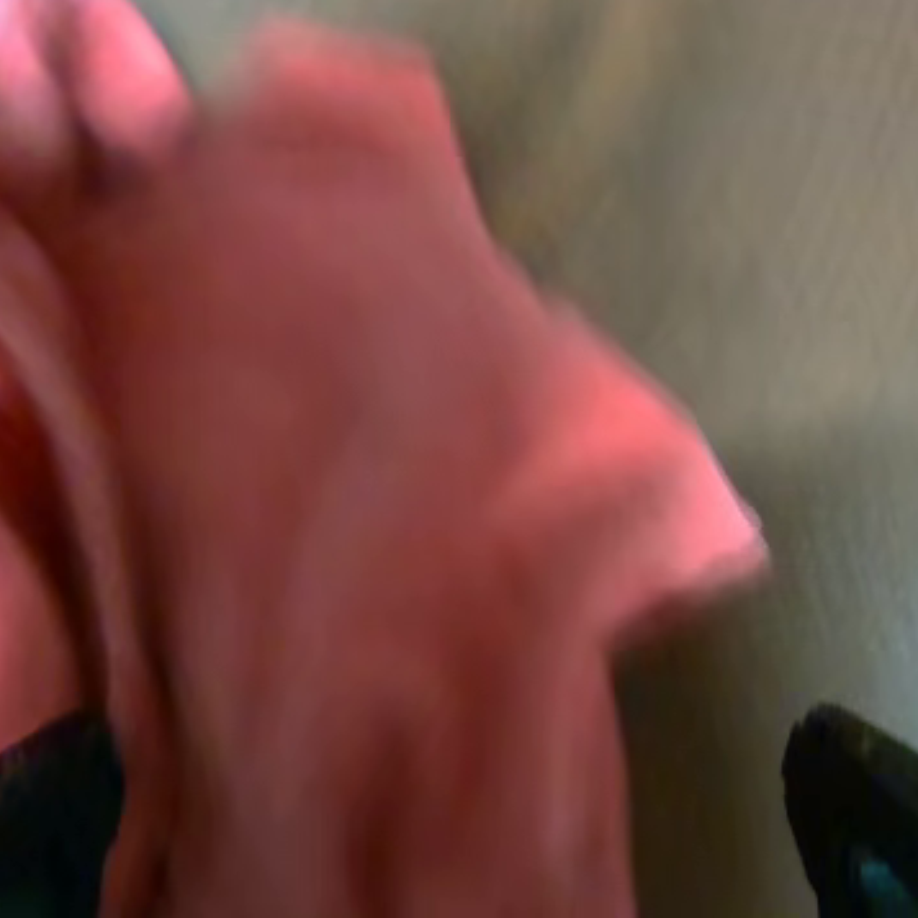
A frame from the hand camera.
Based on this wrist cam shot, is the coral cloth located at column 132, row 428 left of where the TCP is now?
Yes.
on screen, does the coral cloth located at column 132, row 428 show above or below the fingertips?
Above.
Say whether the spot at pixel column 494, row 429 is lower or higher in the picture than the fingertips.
Higher.
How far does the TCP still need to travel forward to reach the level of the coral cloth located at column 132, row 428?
0.070 m.
